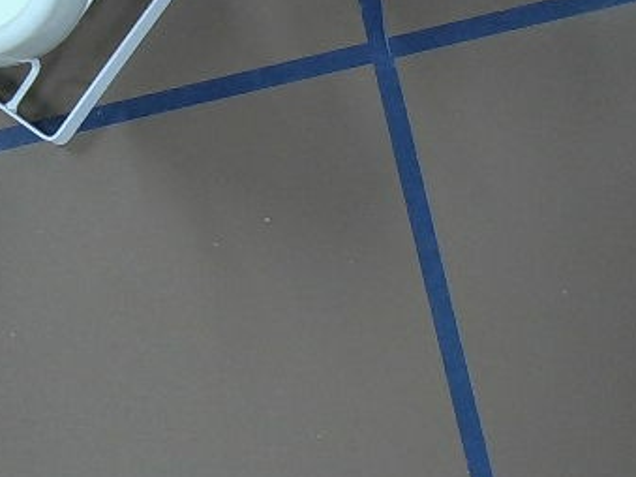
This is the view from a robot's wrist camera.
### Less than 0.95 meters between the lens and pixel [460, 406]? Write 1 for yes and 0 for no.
1

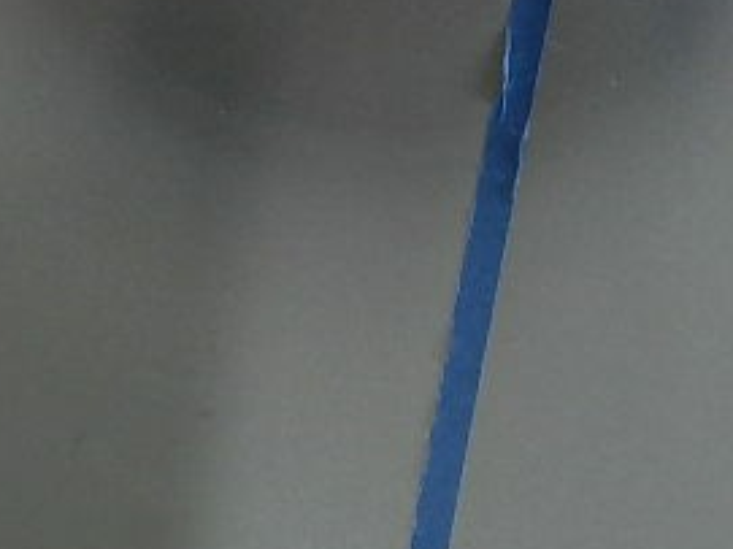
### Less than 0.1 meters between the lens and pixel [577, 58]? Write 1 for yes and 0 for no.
0

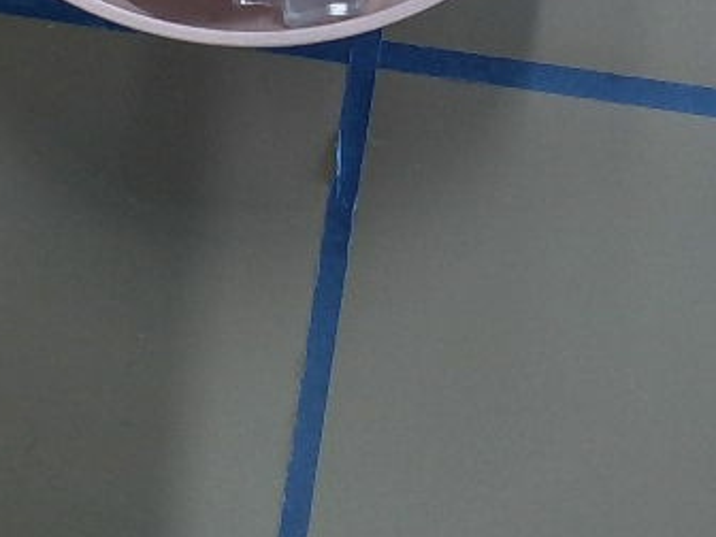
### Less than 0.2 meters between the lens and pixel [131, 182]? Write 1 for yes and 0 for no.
0

